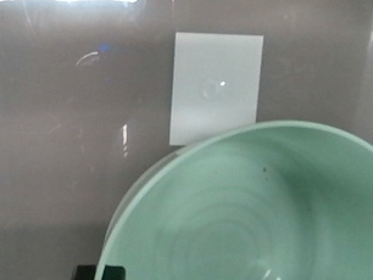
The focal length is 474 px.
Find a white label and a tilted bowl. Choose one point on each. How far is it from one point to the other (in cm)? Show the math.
White label: at (217, 86), depth ≈ 19.3 cm
Tilted bowl: at (284, 261), depth ≈ 19.7 cm
Difference across the image ≈ 7.8 cm
Depth difference = 19.7 − 19.3 = 0.4 cm
Total distance = √(difference across the image² + depth difference²) = √(7.8² + 0.4²) = 7.8 cm
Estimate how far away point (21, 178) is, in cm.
19.7
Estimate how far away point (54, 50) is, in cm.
18.8
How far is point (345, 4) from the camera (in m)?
0.188
